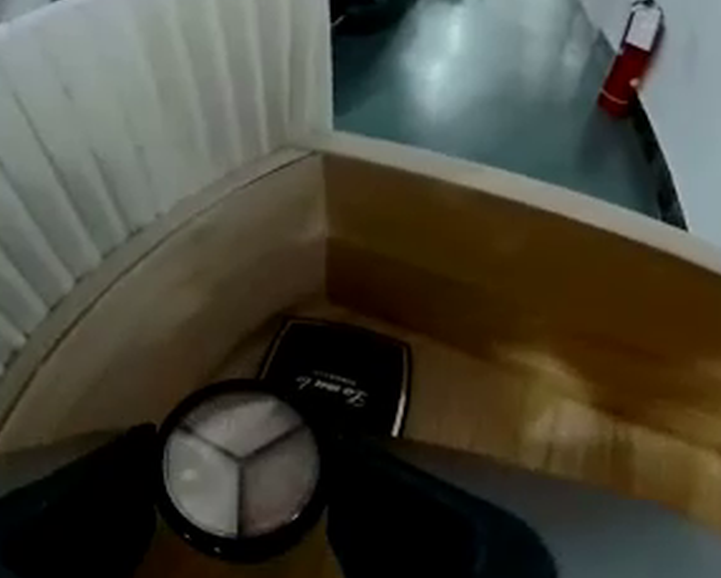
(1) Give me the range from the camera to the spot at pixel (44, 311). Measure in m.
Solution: 0.082 m
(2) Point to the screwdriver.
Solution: I can't answer that: there isn't a screwdriver in the photo.
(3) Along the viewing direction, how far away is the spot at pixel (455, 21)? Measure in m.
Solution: 1.931 m
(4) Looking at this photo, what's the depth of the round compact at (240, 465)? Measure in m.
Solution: 0.092 m
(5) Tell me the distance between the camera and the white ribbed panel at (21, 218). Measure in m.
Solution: 0.066 m
